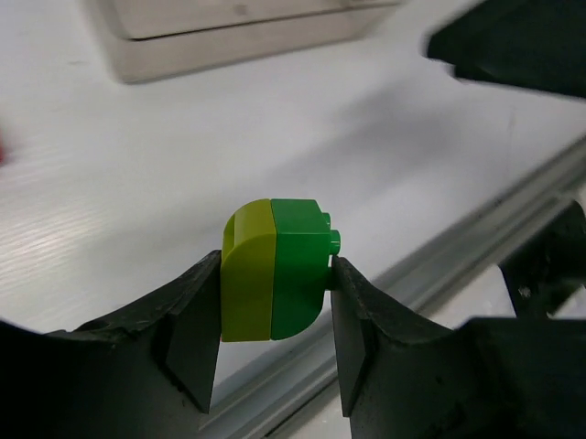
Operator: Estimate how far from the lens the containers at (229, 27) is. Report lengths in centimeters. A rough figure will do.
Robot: Approximately 28 centimeters.
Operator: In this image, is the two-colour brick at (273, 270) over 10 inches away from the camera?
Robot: No.
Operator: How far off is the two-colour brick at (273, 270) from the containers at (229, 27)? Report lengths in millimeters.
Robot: Approximately 230 millimeters.
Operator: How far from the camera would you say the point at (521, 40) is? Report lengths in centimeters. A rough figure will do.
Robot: Approximately 18 centimeters.
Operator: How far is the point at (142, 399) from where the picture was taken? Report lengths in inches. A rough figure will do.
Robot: Approximately 3 inches.
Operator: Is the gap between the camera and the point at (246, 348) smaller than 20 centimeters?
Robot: No.
